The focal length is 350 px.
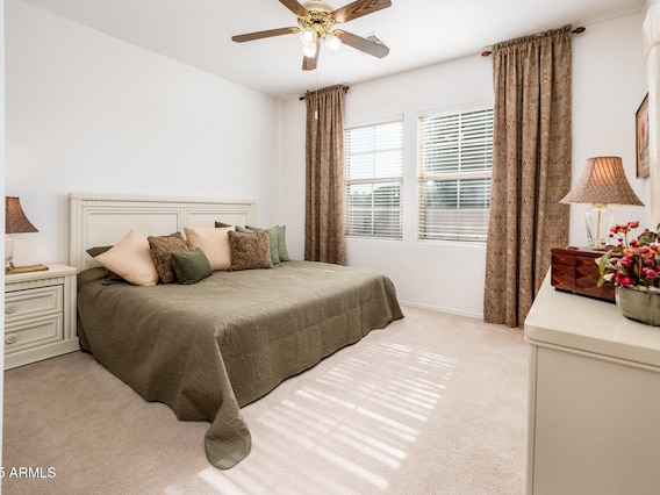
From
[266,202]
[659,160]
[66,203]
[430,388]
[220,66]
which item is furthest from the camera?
[266,202]

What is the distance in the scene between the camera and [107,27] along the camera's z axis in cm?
312

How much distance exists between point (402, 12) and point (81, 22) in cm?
271

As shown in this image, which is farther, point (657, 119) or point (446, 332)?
point (446, 332)

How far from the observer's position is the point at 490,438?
1.70 m

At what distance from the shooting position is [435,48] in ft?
11.0

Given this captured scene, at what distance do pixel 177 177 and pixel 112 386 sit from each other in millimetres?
2290

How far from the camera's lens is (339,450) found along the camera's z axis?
65.1 inches

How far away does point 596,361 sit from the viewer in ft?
2.41

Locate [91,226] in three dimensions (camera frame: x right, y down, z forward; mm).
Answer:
(-2113, -191, 3186)

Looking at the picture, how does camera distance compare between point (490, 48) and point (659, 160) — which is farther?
point (490, 48)

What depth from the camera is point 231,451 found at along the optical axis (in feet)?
5.32

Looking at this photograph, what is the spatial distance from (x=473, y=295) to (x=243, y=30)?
11.0 feet

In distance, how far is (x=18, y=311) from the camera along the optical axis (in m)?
2.54

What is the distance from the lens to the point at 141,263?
9.32ft

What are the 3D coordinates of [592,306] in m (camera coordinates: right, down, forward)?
(0.80, 0.18, 1.03)

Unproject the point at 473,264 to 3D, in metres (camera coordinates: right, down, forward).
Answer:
(1.52, 0.18, 3.60)

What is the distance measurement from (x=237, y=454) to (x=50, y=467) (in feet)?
2.61

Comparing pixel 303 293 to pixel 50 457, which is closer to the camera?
pixel 50 457

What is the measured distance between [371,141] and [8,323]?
376cm

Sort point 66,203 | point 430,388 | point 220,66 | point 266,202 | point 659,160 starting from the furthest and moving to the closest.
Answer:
point 266,202
point 220,66
point 66,203
point 430,388
point 659,160

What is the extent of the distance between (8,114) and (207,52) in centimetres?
174

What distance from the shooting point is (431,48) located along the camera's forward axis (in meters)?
3.34
